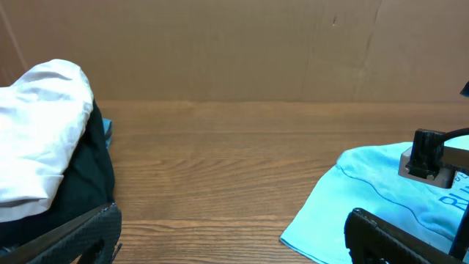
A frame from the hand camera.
- the blue cloth located at (362, 183) left/right of gripper: right
- remaining fingertip advance to the blue cloth located at (362, 183) (meters): 0.219
